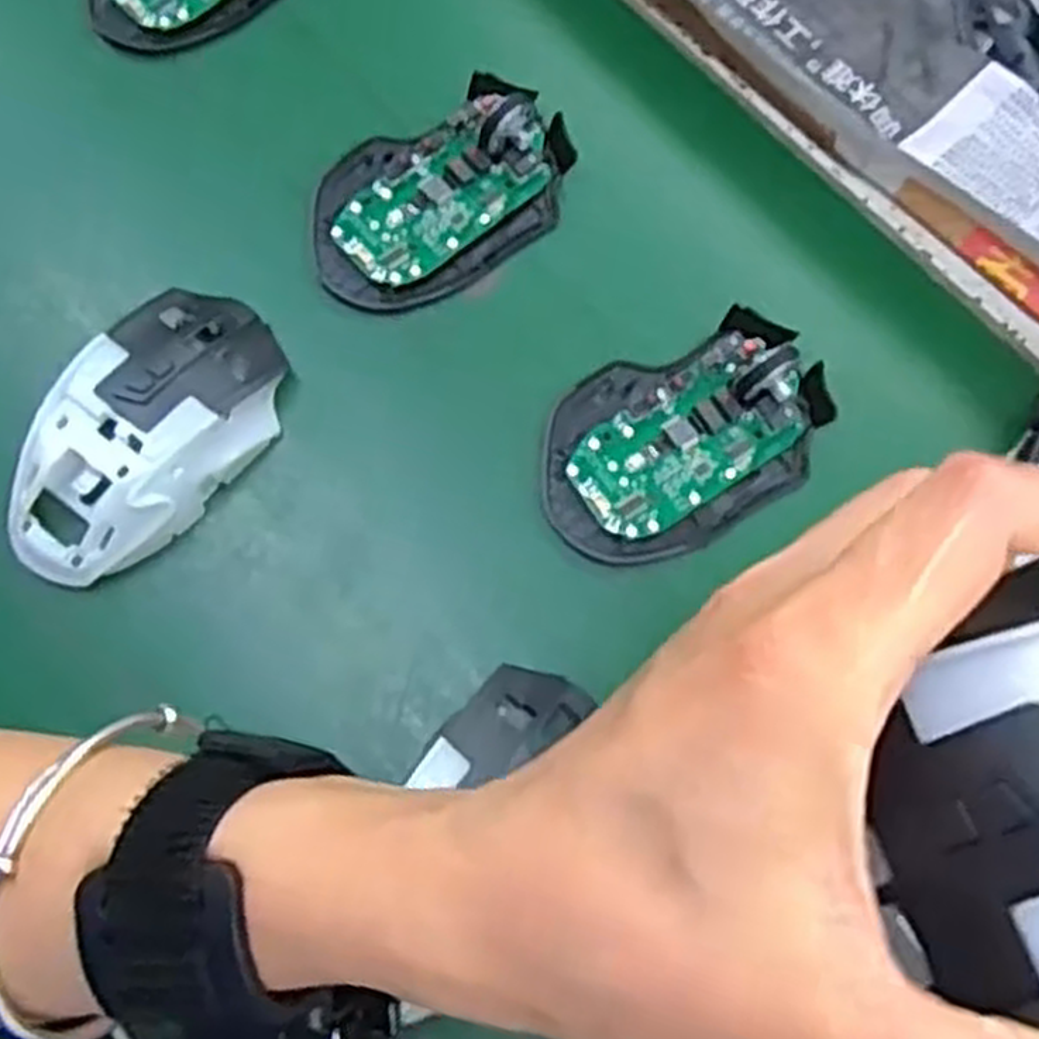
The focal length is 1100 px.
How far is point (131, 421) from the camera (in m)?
0.380
